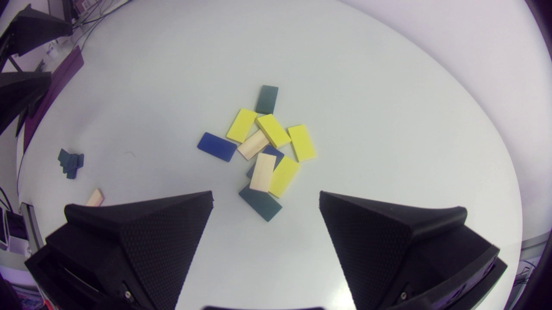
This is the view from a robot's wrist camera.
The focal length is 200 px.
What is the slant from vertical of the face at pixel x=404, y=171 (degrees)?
90°
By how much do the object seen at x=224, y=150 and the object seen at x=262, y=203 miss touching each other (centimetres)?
3 cm
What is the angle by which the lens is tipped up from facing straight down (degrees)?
21°
